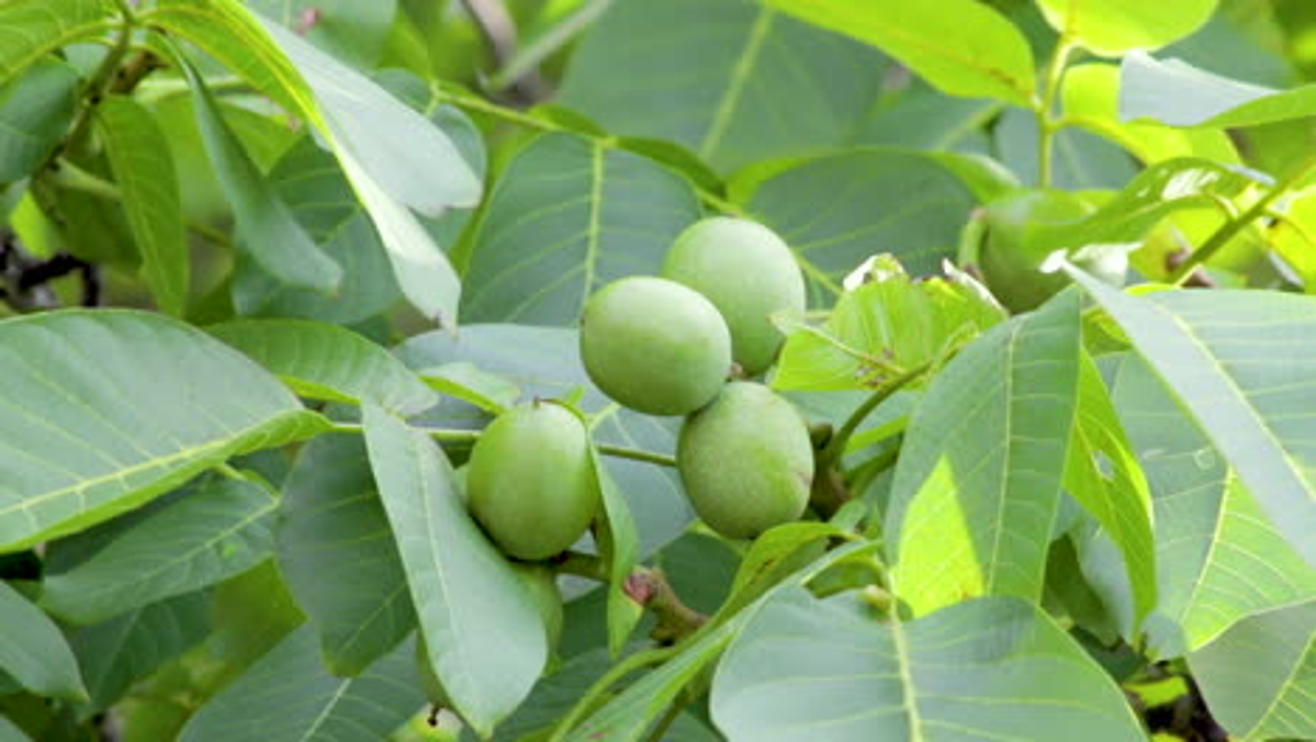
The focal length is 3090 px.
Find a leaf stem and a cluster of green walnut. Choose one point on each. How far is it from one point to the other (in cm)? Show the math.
Leaf stem: at (476, 434), depth ≈ 93.2 cm
Cluster of green walnut: at (665, 378), depth ≈ 89.1 cm
Difference across the image ≈ 5.9 cm
Depth difference = 93.2 - 89.1 = 4.1 cm
Total distance = √(difference across the image² + depth difference²) = √(5.9² + 4.1²) = 7.2 cm
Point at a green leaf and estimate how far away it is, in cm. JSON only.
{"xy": [988, 465], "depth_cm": 81.8}
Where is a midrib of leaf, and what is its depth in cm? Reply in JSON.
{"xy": [1005, 462], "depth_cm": 81.5}
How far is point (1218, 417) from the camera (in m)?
0.761
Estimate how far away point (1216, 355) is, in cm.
79.5
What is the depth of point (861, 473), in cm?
97.9
